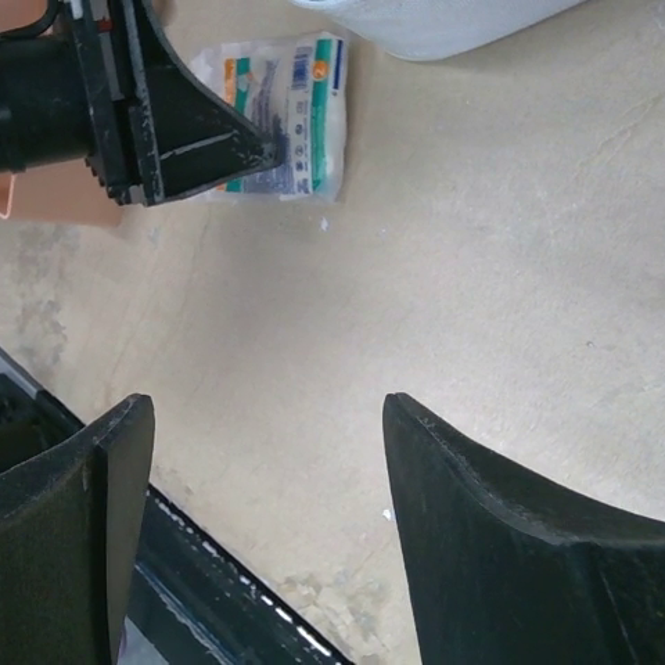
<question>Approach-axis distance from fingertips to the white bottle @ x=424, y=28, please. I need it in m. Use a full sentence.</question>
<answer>The along-axis distance from the fingertips to the white bottle @ x=424, y=28 works out to 0.181m.</answer>
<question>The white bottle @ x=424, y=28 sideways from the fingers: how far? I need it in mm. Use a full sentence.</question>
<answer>Measured sideways from the fingers, the position of the white bottle @ x=424, y=28 is 65mm to the right.</answer>
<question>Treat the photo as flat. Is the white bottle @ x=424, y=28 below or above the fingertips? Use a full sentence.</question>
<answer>The white bottle @ x=424, y=28 appears above the fingertips in the photo.</answer>
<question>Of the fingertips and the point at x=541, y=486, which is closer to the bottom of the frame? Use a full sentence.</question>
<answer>The point at x=541, y=486 is nearer the bottom of the frame than the fingertips.</answer>
